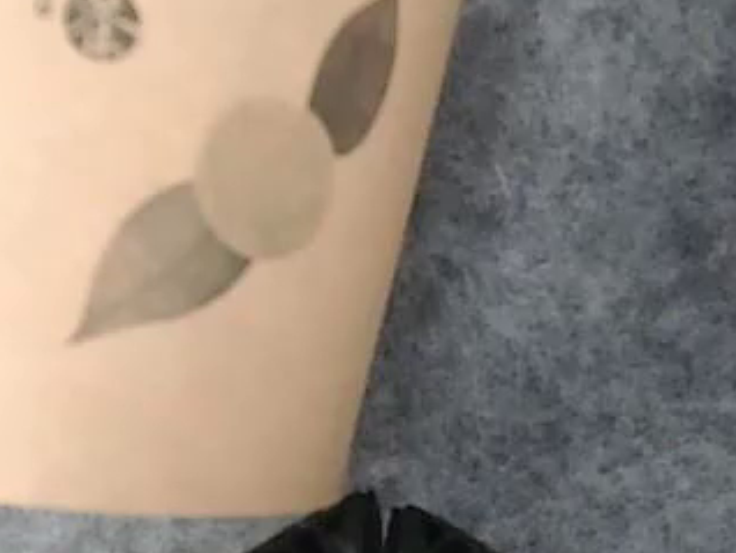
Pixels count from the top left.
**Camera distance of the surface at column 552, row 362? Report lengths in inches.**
5.5 in

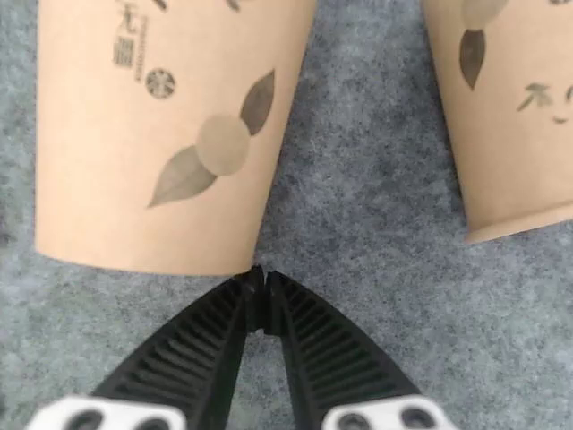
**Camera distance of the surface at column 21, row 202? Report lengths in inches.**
5.3 in

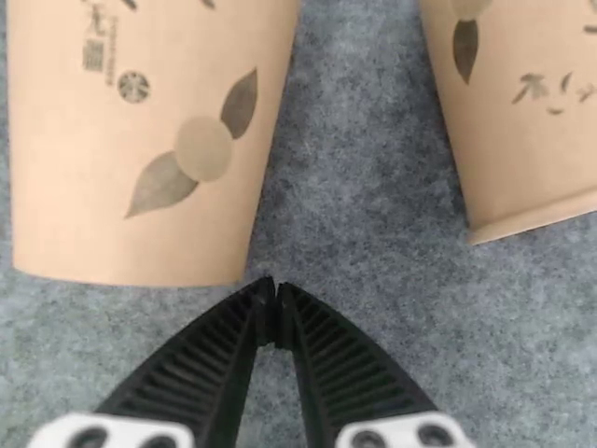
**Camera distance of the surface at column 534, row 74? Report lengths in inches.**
3.6 in

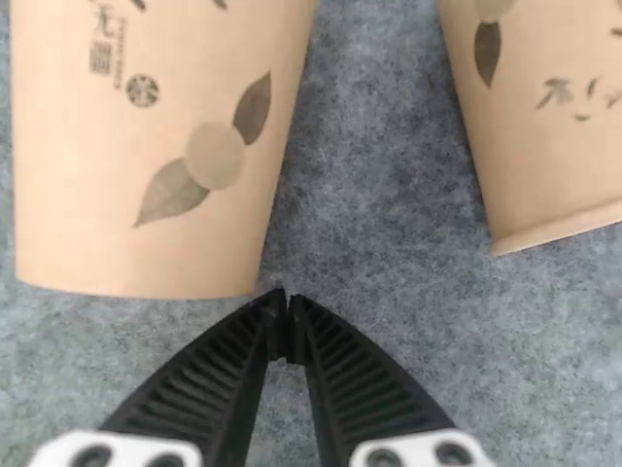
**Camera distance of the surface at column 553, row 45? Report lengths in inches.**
3.6 in

